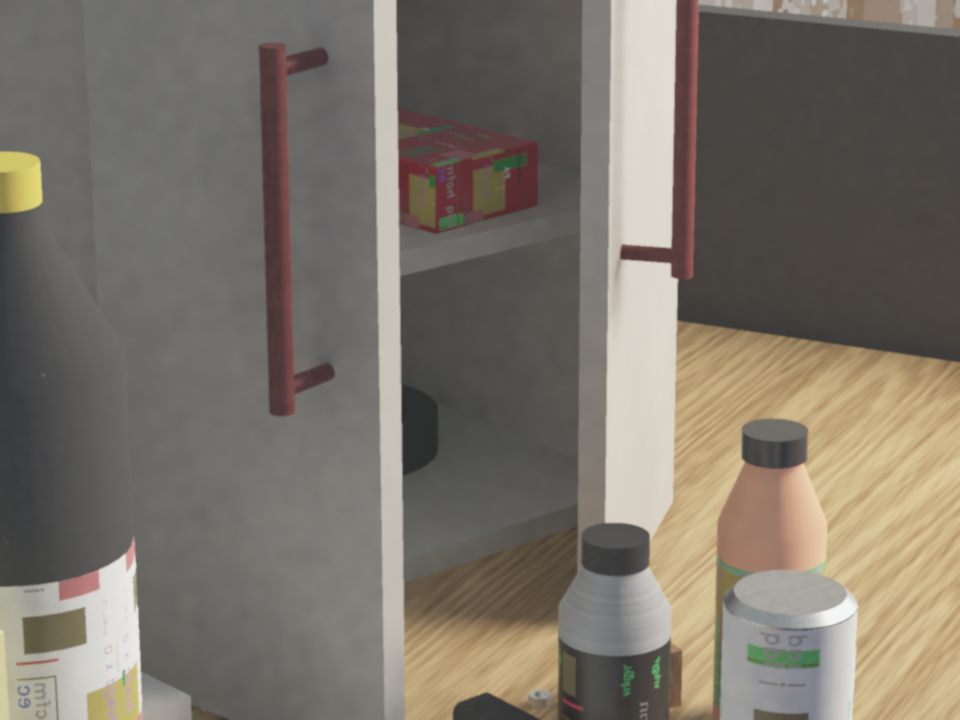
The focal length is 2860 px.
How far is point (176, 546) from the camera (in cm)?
132.0
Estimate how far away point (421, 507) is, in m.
1.551
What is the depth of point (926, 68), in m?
1.770
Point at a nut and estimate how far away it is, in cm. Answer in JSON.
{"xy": [539, 698], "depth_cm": 134.3}
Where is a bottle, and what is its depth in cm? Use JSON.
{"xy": [614, 631], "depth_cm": 123.5}
